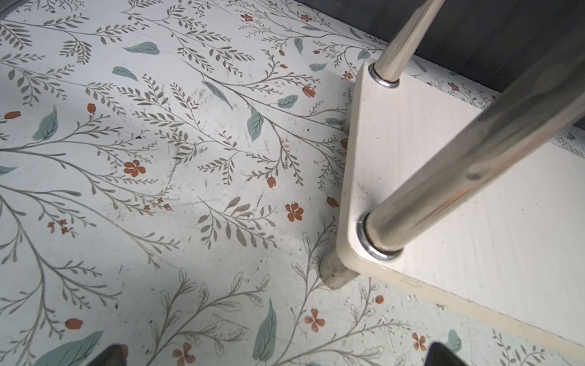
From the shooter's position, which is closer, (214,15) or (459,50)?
(214,15)

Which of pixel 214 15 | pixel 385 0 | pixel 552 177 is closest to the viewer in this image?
pixel 552 177

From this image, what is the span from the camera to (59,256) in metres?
0.174

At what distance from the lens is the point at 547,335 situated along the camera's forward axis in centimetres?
19.0

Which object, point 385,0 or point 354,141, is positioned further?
point 385,0

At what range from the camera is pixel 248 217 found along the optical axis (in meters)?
0.232

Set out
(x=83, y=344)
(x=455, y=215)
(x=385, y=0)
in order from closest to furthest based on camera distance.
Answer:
(x=83, y=344)
(x=455, y=215)
(x=385, y=0)

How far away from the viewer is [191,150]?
24.6cm

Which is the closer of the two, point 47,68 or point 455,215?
point 455,215

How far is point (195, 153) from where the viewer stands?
0.246m

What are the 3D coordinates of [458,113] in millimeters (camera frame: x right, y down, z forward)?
(152, -60, 291)

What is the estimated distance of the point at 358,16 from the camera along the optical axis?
0.491 metres

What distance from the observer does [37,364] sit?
5.70 inches

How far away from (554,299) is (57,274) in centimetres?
31.0

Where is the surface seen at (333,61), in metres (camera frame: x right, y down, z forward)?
(0.051, -0.145, 0.392)

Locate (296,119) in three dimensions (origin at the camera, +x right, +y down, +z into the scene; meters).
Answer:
(0.004, -0.060, 0.311)

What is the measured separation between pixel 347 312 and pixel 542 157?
24.2 centimetres

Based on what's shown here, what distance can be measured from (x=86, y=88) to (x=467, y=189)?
278 millimetres

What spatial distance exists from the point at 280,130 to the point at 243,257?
0.129 metres

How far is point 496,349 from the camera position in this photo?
0.248m

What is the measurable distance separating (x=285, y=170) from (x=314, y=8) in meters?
0.334

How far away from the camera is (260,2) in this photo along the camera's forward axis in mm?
409

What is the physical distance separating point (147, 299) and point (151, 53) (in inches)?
8.66
